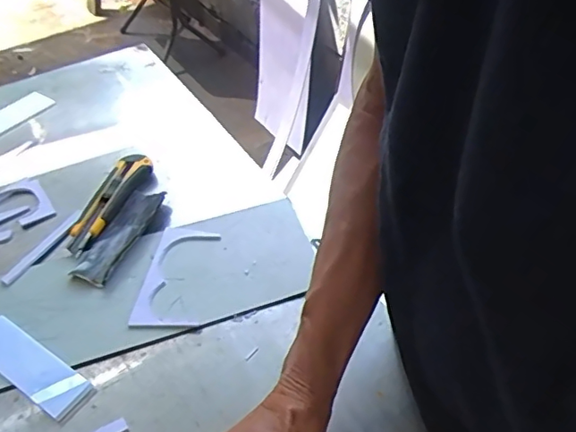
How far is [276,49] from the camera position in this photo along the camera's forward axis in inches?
77.92

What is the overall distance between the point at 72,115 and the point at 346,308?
60.1 centimetres

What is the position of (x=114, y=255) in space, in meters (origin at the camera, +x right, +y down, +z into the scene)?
(-0.184, 0.042, 0.607)

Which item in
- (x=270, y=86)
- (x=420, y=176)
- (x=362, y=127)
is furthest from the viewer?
(x=270, y=86)

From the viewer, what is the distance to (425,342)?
32.8 centimetres

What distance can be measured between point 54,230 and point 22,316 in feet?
0.40

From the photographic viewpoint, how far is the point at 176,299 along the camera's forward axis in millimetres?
571

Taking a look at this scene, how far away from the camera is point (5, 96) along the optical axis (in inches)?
33.78

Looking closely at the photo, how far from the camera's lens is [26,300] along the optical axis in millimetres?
589

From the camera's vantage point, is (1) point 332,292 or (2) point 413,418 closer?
(1) point 332,292

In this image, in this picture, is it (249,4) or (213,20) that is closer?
(249,4)

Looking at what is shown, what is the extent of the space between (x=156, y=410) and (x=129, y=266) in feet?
0.55

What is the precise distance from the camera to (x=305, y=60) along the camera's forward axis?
1.63 m

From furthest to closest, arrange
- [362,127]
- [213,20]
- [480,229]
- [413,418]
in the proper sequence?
[213,20] → [413,418] → [362,127] → [480,229]

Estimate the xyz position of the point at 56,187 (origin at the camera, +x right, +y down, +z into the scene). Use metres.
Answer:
(-0.283, -0.036, 0.705)

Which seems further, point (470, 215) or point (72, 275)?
point (72, 275)

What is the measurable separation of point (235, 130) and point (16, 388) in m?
1.55

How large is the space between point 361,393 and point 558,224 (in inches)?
11.35

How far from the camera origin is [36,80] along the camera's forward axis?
89.3 cm

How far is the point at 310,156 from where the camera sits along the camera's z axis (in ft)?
5.25

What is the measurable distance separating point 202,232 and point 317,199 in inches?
38.74

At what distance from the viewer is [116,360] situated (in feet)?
1.74

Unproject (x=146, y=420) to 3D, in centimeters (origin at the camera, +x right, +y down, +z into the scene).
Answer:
(-12.0, 17.7, 49.0)
